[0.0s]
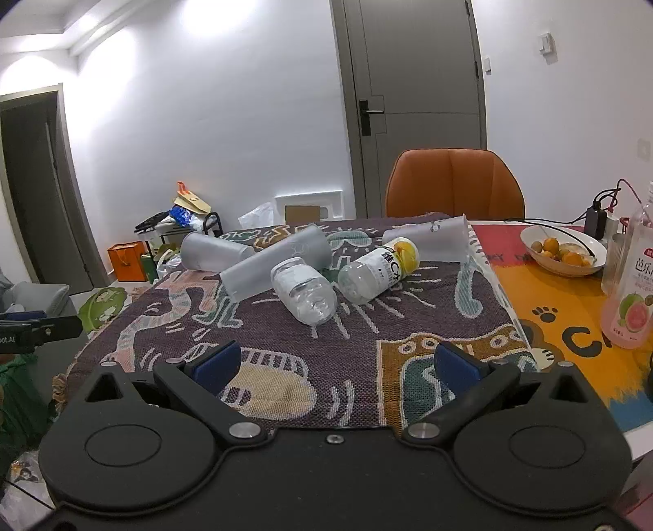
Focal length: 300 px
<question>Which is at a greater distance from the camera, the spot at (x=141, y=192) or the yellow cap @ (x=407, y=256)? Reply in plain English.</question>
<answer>The spot at (x=141, y=192) is deeper.</answer>
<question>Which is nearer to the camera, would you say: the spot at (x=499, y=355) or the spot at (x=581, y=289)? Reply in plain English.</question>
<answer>It's the spot at (x=499, y=355).</answer>
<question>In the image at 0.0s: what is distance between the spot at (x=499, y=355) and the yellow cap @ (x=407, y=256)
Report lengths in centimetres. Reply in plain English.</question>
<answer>21.0 centimeters or so.</answer>
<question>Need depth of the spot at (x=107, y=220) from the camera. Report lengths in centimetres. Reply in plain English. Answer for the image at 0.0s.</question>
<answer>About 223.0 centimeters from the camera.</answer>
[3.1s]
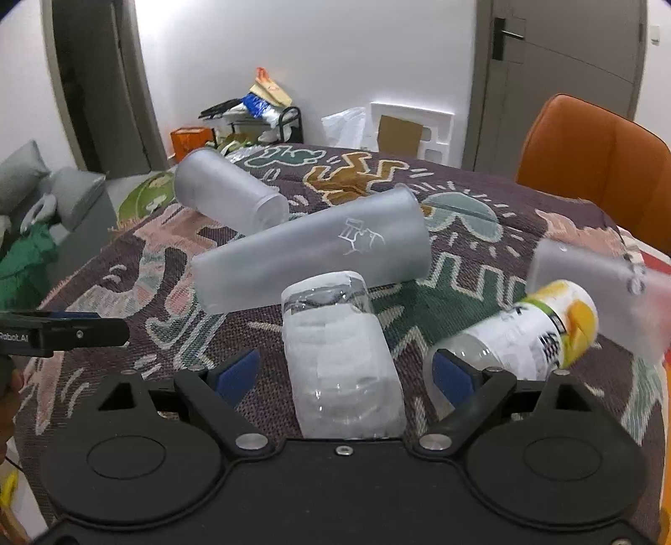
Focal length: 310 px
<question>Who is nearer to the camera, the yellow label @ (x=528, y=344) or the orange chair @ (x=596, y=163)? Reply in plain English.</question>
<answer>The yellow label is closest.</answer>
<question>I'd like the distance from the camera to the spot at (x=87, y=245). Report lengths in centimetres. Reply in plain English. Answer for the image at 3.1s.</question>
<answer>I'd say 115.5 centimeters.</answer>
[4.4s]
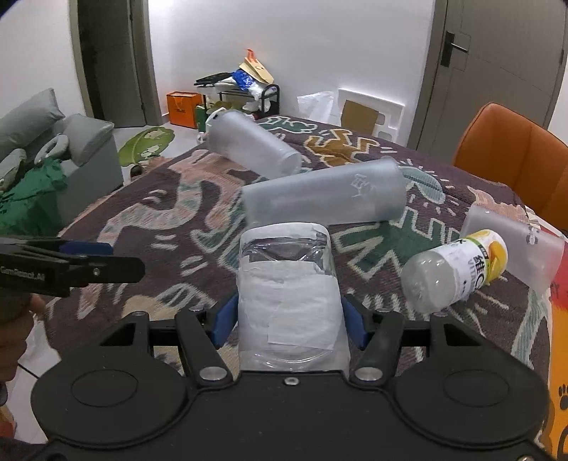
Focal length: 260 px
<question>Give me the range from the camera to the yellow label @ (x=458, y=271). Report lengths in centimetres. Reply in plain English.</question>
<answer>It's roughly 20.9 centimeters from the lens.</answer>
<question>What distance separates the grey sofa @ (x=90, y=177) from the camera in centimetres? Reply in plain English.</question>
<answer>It's about 119.6 centimeters away.</answer>
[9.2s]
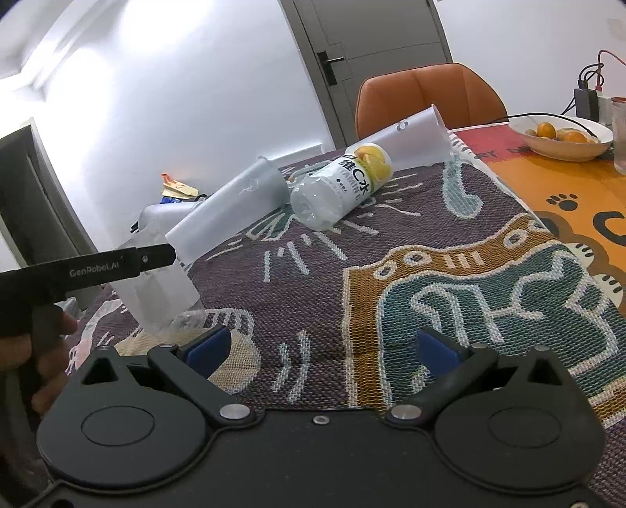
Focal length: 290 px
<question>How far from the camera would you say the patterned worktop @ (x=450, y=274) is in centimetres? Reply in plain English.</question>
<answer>Depth: 20.1 centimeters.</answer>
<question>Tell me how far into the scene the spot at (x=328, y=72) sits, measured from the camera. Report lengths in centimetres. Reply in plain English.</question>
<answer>150.0 centimeters from the camera.</answer>
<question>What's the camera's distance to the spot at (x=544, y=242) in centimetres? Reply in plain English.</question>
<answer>Estimated at 16.8 centimeters.</answer>
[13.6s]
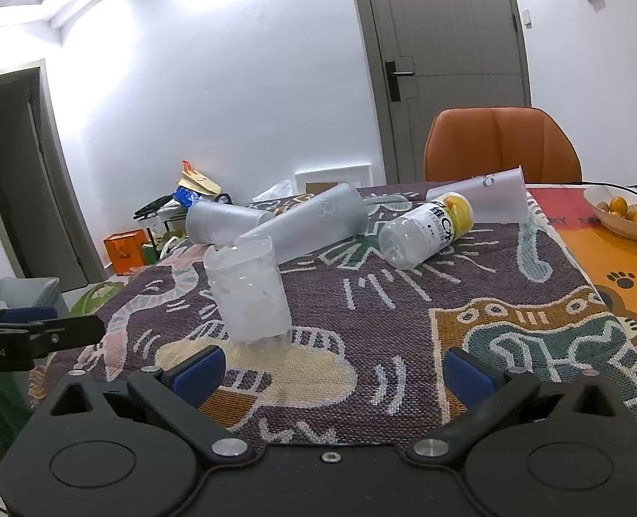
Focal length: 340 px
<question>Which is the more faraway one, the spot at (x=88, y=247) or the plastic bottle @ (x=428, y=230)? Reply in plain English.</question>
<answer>The spot at (x=88, y=247) sits farther back.</answer>
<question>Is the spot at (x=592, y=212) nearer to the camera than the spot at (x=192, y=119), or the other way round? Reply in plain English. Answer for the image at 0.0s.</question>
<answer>The nearer one is the spot at (x=592, y=212).</answer>
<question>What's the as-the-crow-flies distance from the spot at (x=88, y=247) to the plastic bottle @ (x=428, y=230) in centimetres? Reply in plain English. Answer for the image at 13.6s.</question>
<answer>About 294.3 centimeters.</answer>
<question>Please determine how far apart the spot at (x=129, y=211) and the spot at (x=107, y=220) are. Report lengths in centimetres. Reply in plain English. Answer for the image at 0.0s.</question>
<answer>That's roughly 35.1 centimeters.</answer>
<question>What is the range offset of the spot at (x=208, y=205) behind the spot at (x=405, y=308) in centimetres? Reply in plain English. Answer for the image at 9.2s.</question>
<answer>It's 19.1 centimeters farther away.</answer>
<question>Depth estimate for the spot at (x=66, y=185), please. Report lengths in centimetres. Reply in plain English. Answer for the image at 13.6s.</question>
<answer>It's about 219.8 centimeters away.</answer>
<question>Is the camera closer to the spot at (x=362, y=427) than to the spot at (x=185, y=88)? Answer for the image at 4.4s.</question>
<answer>yes</answer>
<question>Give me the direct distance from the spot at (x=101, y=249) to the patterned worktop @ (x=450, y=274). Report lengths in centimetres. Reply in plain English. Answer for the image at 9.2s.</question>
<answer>Somewhere around 307.8 centimeters.</answer>
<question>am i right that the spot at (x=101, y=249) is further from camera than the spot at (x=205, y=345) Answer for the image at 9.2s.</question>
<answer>yes</answer>
